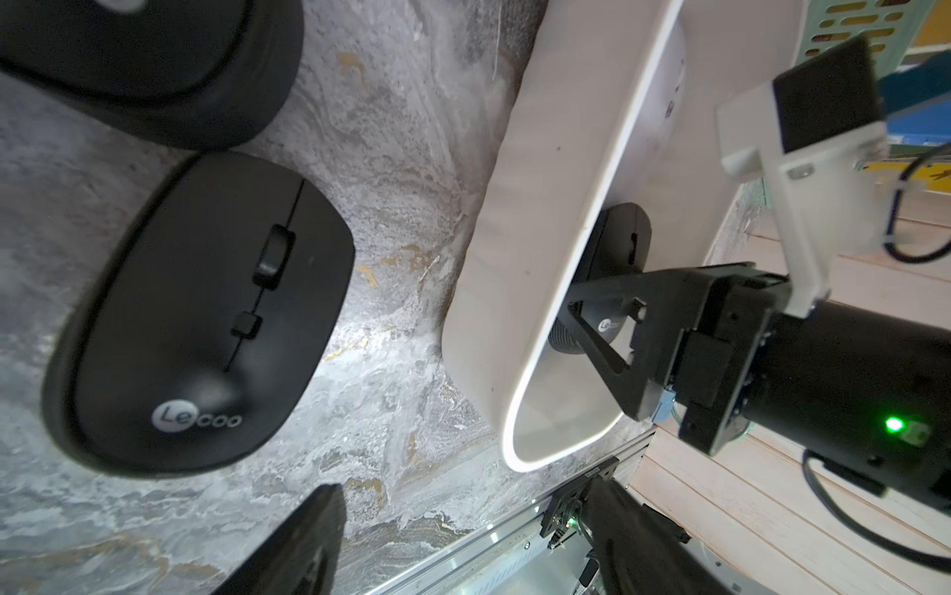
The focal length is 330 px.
For the fingers to point straight at the black Lecoo mouse seen at (205, 314), how much horizontal and vertical travel is needed? -> Left: 6.7 centimetres and up: 4.7 centimetres
How far ahead, along the approach direction, is the black Lecoo mouse seen at (205, 314) from the gripper fingers? -> Roughly 1.3 centimetres
